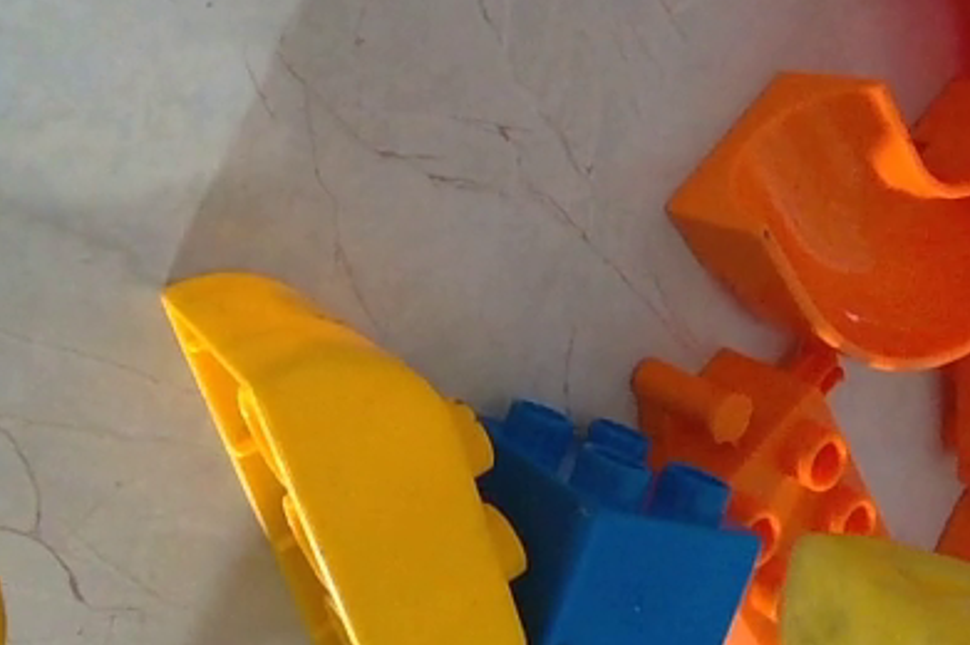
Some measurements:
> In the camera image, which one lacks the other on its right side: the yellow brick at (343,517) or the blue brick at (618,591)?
the blue brick
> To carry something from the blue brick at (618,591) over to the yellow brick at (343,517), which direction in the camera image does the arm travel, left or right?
left
